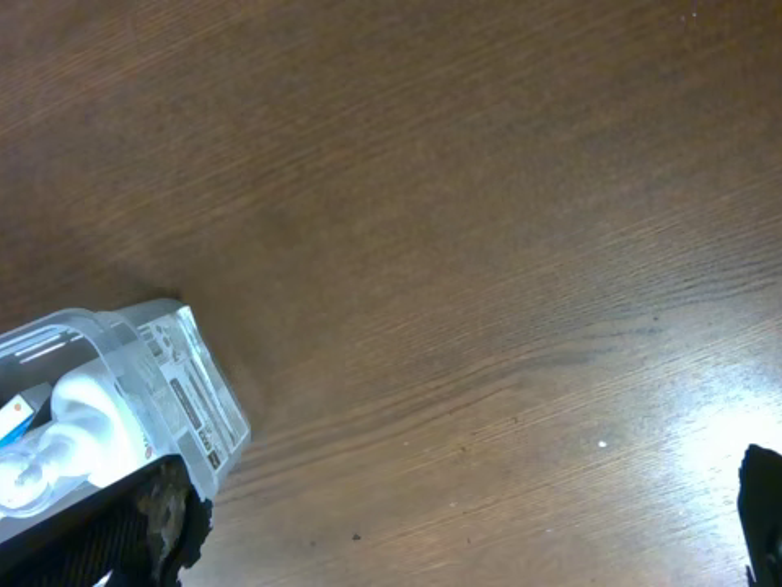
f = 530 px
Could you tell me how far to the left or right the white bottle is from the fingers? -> 166 mm to the left
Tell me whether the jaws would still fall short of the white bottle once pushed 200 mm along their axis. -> no
